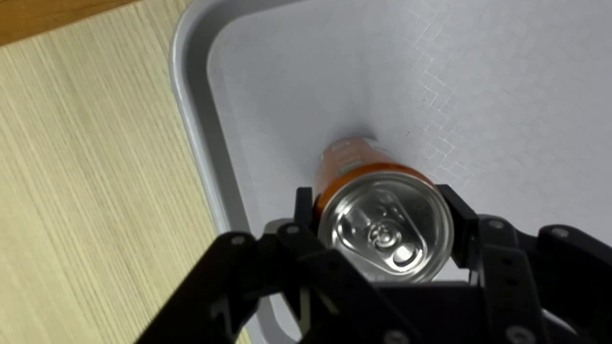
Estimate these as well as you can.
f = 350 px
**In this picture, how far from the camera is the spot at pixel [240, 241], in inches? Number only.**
4.6

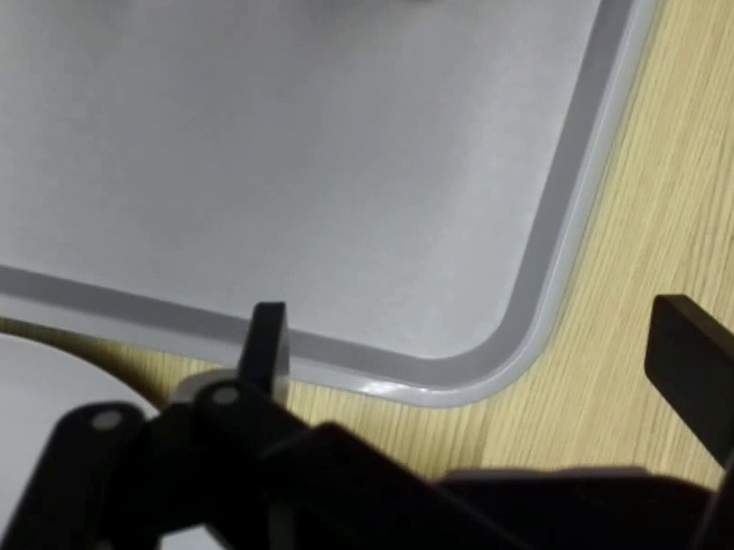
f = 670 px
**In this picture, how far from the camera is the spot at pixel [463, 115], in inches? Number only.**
12.5

